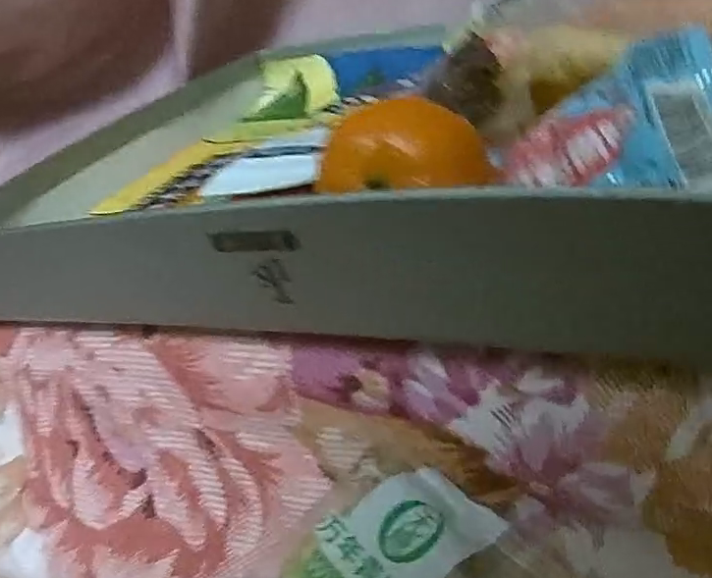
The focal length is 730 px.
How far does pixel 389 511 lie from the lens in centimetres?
15.1

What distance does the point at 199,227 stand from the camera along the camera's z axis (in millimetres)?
160

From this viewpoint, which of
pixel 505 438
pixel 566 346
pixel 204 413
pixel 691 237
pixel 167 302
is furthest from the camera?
pixel 204 413

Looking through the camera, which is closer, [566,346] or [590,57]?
[566,346]

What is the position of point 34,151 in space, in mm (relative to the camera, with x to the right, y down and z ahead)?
(-198, -92, 419)

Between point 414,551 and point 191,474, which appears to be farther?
point 191,474

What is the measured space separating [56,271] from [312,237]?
0.318ft

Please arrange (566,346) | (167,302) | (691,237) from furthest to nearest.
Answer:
(167,302) → (566,346) → (691,237)

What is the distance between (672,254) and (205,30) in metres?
0.386

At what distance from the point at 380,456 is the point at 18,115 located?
1.199 feet

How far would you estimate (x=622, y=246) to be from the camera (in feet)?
0.376

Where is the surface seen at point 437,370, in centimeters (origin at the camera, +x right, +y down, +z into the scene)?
(1.8, 1.8, 16.4)

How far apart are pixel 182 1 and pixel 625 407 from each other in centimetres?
37.3

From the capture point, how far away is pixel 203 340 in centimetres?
20.1

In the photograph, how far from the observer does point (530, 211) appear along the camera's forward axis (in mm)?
119

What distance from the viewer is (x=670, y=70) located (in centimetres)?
13.7

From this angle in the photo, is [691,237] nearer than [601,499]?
Yes

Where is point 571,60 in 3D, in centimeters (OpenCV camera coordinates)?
(5.6, -6.3, 18.3)

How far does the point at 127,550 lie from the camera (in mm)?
211

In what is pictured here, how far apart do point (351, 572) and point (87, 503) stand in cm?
12.5

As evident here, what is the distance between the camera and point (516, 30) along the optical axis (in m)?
0.210

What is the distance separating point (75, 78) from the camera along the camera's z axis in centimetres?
42.8
